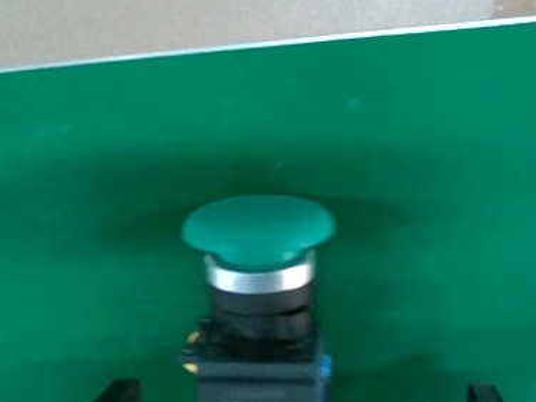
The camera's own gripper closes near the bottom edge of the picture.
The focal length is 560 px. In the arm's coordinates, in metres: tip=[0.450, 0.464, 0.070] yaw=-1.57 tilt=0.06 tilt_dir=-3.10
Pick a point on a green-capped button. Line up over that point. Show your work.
Green-capped button: pixel (258, 338)
Where the gripper would land: (309, 397)
Gap right in the image ≈ -0.011 m
Gap up in the image ≈ 0.027 m
Image right, in the arm's axes = (cos(yaw), sin(yaw)) = (cos(-1.57), sin(-1.57)) = (0.001, -1.000)
Image up, in the arm's axes = (-sin(yaw), cos(yaw)) = (1.000, 0.001)
Move = gap right * image right + gap up * image up = -0.011 * (0.001, -1.000) + 0.027 * (1.000, 0.001) = (0.027, 0.011) m
Goal = tip + move = (0.450, 0.464) + (0.027, 0.011) = (0.477, 0.475) m
Length of the move = sqrt(0.027^2 + 0.011^2) = 0.029 m
Already lined up (within 0.02 m)? 0.029 >= 0.02, so no
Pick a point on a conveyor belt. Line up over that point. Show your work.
Conveyor belt: pixel (529, 281)
Where the gripper would land: (309, 397)
Gap right in the image ≈ 0.066 m
Gap up in the image ≈ 0.032 m
Image right, in the arm's axes = (cos(yaw), sin(yaw)) = (cos(-1.57), sin(-1.57)) = (0.001, -1.000)
Image up, in the arm's axes = (-sin(yaw), cos(yaw)) = (1.000, 0.001)
Move = gap right * image right + gap up * image up = 0.066 * (0.001, -1.000) + 0.032 * (1.000, 0.001) = (0.032, -0.066) m
Goal = tip + move = (0.450, 0.464) + (0.032, -0.066) = (0.482, 0.398) m
Length of the move = sqrt(0.032^2 + (-0.066)^2) = 0.073 m
Already lined up (within 0.02 m)? 0.073 >= 0.02, so no
